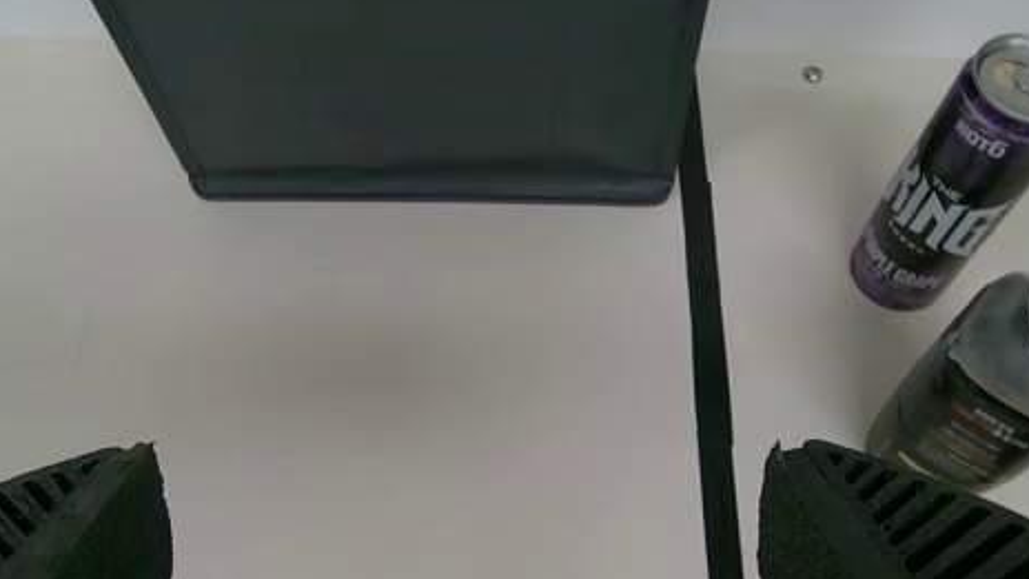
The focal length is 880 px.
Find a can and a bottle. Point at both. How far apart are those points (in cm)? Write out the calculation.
Can: at (1021, 100), depth ≈ 37.8 cm
Bottle: at (1021, 378), depth ≈ 34.6 cm
Difference in the image plane ≈ 12.4 cm
Depth difference = 37.8 - 34.6 = 3.2 cm
Total distance = √(difference in the image plane² + depth difference²) = √(12.4² + 3.2²) = 12.8 cm
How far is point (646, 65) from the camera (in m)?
0.437
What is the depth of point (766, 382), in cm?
48.6
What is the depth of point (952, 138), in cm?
40.1
